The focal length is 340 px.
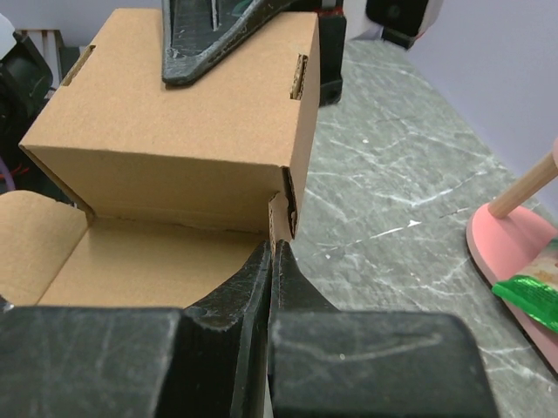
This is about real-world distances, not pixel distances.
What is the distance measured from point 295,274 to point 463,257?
488 millimetres

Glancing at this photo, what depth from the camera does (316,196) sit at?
518mm

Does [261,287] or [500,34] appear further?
[500,34]

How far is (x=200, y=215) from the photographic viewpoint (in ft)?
0.552

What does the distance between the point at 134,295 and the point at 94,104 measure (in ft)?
0.293

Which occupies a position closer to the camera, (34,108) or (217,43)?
(217,43)

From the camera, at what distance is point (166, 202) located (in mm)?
162

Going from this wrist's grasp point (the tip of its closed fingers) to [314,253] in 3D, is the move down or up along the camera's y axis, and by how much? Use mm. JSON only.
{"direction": "down", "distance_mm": 44}

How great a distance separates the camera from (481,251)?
1.600 ft

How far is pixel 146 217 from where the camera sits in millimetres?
177

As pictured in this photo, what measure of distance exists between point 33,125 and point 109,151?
38 millimetres

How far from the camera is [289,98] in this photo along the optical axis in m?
0.145

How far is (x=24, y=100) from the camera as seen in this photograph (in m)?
0.356

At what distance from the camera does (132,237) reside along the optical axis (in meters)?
0.178

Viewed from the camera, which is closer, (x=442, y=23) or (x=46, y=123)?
(x=46, y=123)

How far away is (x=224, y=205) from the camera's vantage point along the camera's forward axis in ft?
0.516

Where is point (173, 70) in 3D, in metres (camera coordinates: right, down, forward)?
(-0.048, -0.060, 0.148)

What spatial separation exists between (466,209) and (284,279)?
56.1 centimetres

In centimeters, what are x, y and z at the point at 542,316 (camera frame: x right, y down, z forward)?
(31.6, 13.5, 41.7)

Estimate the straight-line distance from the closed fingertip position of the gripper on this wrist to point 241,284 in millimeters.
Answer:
54

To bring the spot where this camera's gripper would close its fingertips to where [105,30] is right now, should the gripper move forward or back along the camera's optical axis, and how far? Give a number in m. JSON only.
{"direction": "forward", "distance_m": 0.024}

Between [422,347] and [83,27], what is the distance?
0.777 meters

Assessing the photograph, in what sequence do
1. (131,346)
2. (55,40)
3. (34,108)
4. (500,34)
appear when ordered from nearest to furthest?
(131,346)
(34,108)
(55,40)
(500,34)

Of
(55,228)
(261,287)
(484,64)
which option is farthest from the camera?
(484,64)

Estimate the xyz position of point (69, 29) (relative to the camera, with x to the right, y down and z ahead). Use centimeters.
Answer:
(-39.1, -32.2, 61.3)

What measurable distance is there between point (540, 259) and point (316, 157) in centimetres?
34.7

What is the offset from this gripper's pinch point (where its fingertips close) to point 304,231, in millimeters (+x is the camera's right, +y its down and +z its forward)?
(32, 15, 327)
